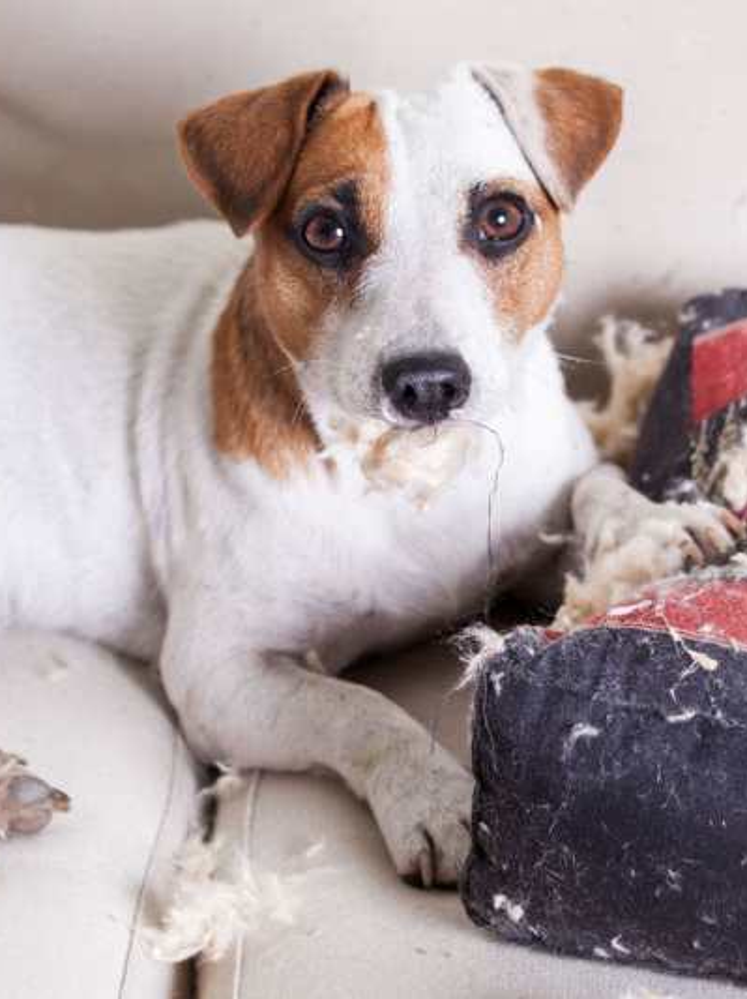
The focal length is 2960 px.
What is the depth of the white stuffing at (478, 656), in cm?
93.0
